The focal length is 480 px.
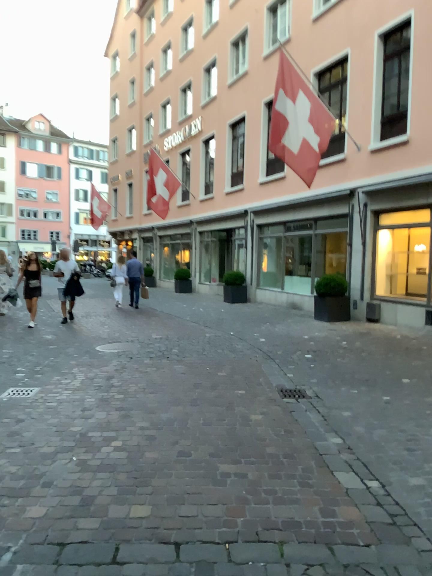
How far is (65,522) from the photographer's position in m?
2.41

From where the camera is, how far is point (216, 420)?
3963mm

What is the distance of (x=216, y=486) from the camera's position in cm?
280

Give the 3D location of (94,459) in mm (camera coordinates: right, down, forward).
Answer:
(-799, 1174, 3160)

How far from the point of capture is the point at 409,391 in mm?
4820

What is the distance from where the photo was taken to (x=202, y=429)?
374 cm

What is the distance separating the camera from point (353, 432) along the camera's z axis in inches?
148

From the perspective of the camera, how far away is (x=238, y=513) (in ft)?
8.27

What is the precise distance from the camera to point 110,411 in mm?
4156

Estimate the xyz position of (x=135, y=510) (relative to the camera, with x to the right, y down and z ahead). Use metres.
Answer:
(-0.42, 1.21, 2.52)

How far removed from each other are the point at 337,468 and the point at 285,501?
2.04ft

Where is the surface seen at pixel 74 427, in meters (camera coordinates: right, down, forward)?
(-1.11, 1.15, 3.75)

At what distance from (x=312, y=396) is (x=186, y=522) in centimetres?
256

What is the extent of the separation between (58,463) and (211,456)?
100 centimetres

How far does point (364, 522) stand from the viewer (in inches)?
98.0
